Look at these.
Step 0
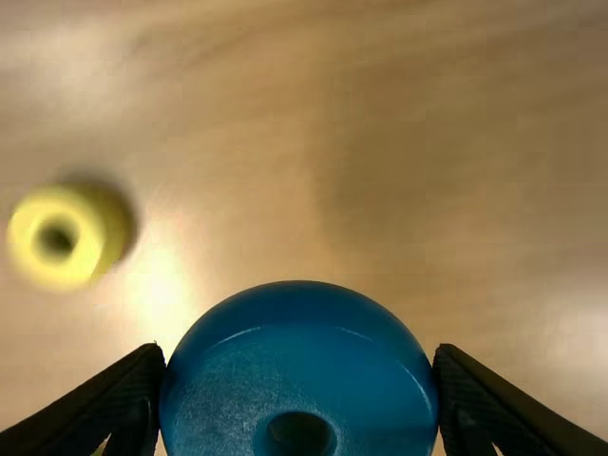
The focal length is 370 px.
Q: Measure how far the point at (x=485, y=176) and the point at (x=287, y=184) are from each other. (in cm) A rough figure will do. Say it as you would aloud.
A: Ten centimetres
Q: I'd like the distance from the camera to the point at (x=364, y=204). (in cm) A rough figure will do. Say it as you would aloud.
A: Eighteen centimetres
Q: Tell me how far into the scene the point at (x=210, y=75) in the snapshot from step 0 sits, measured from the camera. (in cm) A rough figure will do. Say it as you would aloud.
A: Seventeen centimetres
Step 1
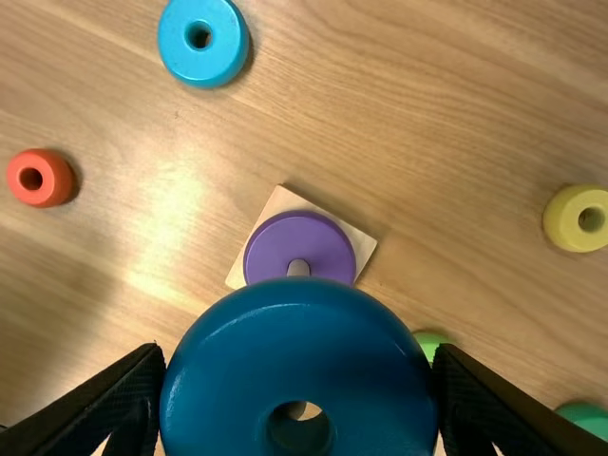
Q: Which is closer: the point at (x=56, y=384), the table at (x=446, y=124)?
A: The table at (x=446, y=124)
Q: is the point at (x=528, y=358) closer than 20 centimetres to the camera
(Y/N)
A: N
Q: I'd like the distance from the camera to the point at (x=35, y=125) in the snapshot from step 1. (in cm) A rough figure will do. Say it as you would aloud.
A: Twenty-eight centimetres
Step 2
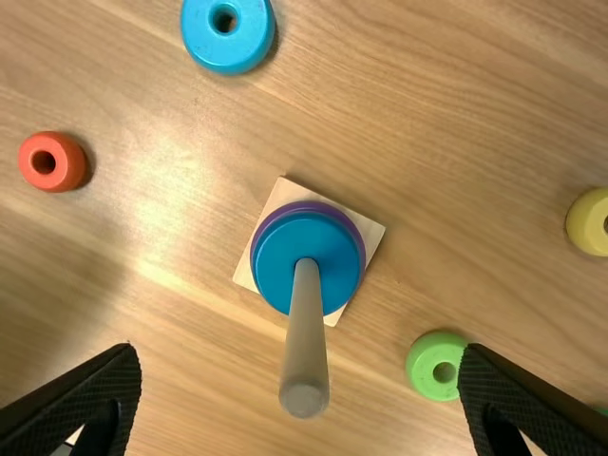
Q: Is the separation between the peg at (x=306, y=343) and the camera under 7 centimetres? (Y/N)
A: N
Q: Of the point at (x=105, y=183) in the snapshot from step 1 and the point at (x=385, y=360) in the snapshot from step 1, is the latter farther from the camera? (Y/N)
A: N
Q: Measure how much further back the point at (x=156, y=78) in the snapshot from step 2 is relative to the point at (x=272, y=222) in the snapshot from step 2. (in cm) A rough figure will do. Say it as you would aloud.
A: Three centimetres
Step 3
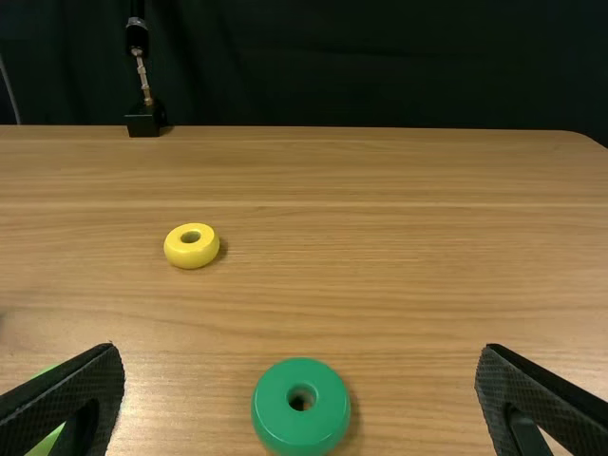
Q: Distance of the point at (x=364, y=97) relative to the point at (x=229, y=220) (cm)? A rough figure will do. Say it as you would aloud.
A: Forty-one centimetres
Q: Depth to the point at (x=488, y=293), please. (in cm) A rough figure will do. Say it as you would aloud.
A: Thirty-one centimetres
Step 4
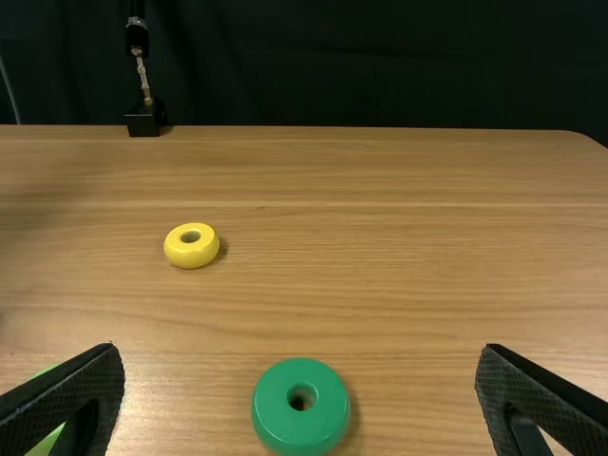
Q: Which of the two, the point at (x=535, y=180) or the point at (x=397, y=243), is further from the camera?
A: The point at (x=535, y=180)
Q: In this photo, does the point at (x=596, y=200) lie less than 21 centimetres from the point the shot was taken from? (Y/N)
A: N
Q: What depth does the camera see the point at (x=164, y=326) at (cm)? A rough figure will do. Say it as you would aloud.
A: Twenty-eight centimetres
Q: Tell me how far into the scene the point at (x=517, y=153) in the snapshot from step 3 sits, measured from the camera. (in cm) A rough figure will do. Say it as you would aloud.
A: Fifty-three centimetres
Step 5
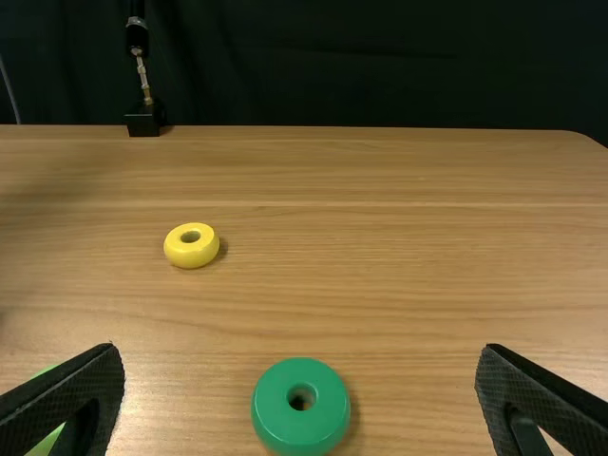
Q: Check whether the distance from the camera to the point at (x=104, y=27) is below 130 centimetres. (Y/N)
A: Y
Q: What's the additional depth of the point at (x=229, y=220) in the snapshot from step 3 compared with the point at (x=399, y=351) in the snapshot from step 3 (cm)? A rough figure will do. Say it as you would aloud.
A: Thirteen centimetres
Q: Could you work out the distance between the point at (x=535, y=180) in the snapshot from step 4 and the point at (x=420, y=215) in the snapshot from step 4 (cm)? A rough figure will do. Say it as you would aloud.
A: Nineteen centimetres
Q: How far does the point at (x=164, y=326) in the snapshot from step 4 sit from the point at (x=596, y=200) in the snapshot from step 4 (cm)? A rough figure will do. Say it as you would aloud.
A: Forty-nine centimetres
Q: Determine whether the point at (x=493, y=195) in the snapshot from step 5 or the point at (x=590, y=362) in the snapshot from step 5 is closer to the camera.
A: The point at (x=590, y=362) in the snapshot from step 5
